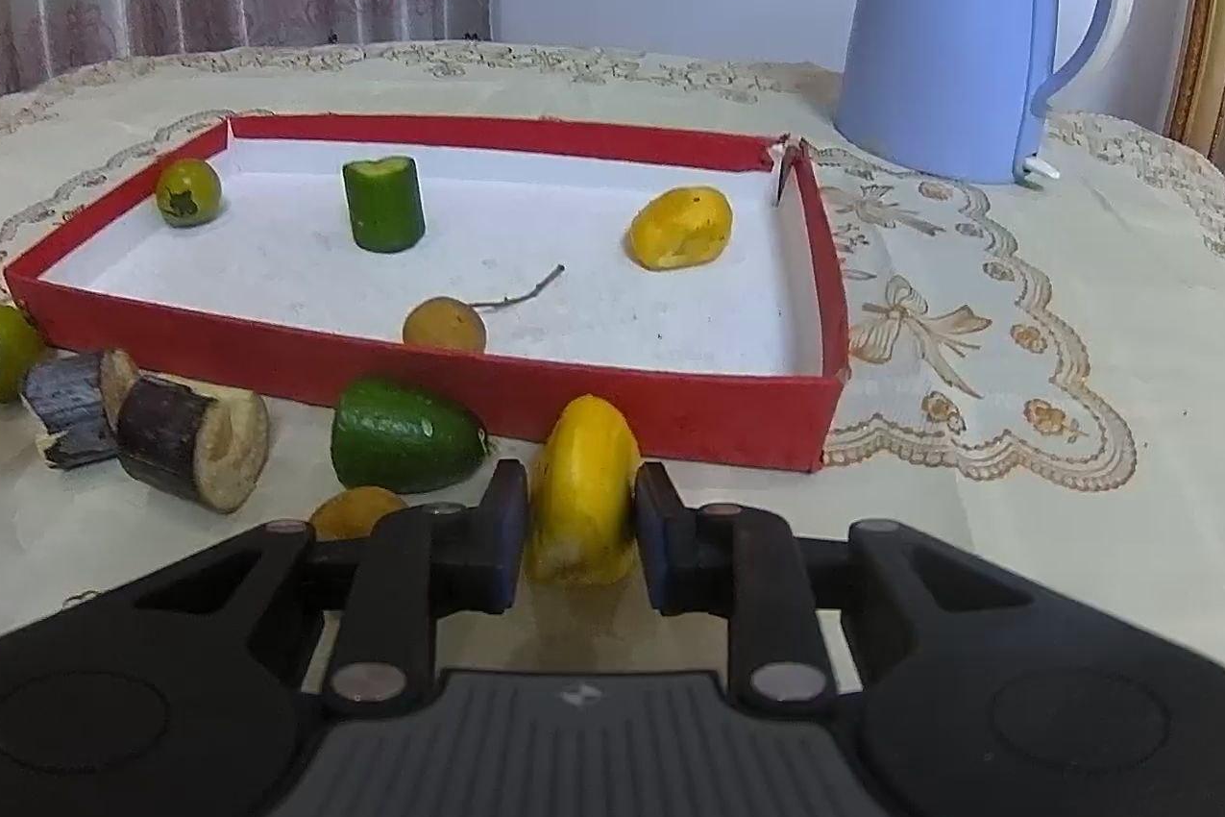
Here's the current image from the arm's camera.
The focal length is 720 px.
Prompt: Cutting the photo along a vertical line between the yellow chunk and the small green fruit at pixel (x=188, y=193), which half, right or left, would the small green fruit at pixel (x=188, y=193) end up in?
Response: Left.

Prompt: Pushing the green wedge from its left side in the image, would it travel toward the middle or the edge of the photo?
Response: The middle.

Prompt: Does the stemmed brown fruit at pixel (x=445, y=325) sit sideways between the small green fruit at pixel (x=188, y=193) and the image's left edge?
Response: No.

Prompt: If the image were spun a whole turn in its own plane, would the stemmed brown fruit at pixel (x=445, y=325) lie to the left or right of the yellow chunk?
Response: Left.

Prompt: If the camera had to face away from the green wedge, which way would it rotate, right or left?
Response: Right.

